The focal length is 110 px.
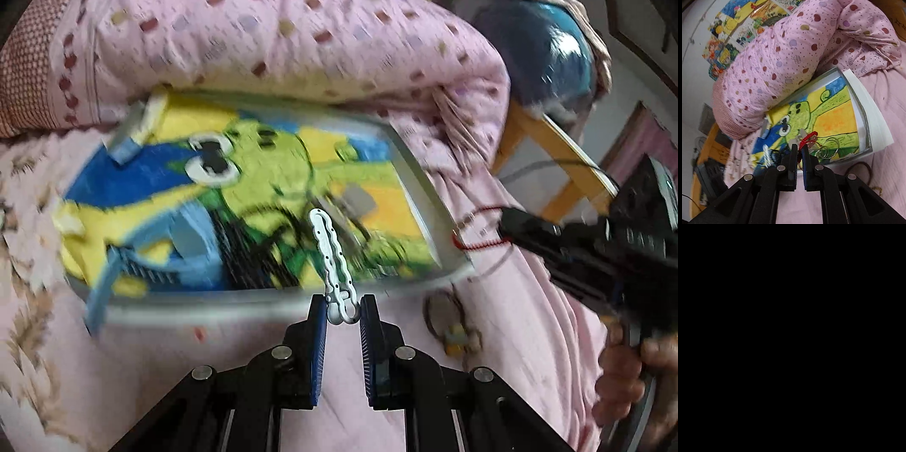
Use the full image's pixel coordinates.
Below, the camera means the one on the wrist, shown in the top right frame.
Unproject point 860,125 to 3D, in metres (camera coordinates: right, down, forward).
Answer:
(0.132, 0.024, 0.178)

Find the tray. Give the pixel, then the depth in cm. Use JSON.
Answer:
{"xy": [838, 120], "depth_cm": 22.3}

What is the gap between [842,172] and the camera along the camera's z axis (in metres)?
0.156

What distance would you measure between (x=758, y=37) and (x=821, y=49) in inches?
11.61

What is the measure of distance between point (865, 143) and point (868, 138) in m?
0.032

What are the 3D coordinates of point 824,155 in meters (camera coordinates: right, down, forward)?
(0.064, 0.089, 0.201)

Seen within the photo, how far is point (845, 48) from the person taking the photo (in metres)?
0.252

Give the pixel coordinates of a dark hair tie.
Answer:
(861, 170)

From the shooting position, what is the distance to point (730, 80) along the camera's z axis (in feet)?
1.353

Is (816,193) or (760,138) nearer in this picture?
(816,193)

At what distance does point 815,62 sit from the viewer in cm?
25.9

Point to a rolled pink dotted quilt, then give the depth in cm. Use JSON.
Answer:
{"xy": [773, 69], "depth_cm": 27.3}

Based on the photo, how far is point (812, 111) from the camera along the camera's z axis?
0.989 ft

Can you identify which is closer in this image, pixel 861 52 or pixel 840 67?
pixel 861 52

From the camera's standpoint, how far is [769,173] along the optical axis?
0.068m

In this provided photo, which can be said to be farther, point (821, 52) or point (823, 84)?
point (823, 84)

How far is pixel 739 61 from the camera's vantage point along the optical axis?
0.392 m

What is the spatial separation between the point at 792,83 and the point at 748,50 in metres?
0.274

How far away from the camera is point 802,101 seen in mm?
359

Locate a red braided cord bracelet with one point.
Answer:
[809, 137]

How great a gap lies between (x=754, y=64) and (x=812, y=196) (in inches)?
16.19
